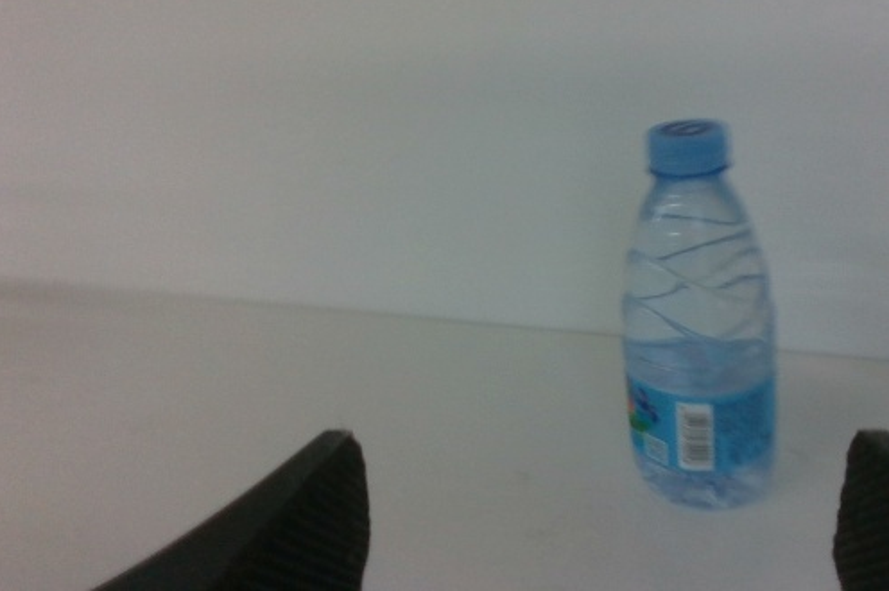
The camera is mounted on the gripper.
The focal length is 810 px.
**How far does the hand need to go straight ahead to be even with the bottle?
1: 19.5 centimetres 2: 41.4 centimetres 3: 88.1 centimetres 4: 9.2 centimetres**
1

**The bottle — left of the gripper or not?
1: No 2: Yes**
1

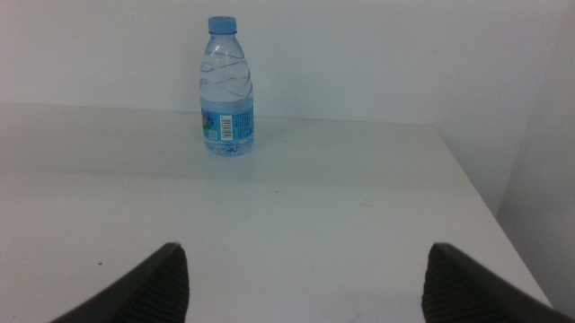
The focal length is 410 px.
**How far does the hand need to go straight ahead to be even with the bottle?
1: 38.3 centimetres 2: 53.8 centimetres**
1

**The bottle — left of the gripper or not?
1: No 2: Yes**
2

